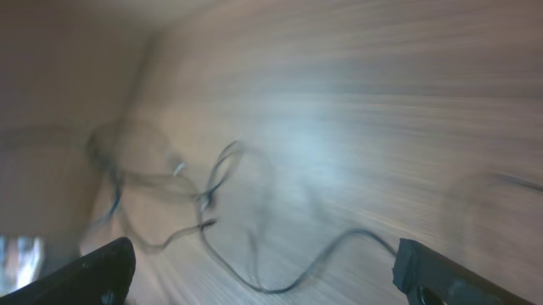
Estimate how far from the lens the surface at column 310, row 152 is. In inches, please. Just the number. 14.9
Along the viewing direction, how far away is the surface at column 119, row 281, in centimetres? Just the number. 8.5
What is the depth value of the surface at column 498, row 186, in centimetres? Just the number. 23.7
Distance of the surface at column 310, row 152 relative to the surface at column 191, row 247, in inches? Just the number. 11.6
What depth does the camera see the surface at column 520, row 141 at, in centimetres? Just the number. 23.5
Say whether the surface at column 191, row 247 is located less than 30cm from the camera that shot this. no
